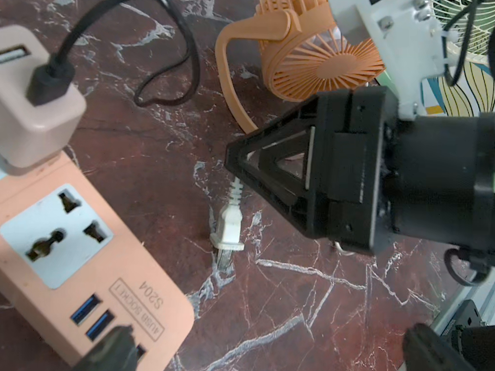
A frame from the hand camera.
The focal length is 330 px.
Question: In a mirror-image copy of this picture, where would the white plug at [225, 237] be relative to the power strip: right or left? Answer in JSON.
Answer: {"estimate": "left"}

Question: Applying a synthetic depth-of-field filter focused right near the lens, which would lose less detail, the power strip or the white plug? Answer in JSON.
Answer: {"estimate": "the power strip"}

Question: If the camera pans left, will the power strip drift toward the middle of the frame? Answer in JSON.
Answer: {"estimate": "yes"}

Question: If depth keying removed only the more distant of the white plug and the power strip, would the power strip stay in the picture? Answer in JSON.
Answer: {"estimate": "yes"}

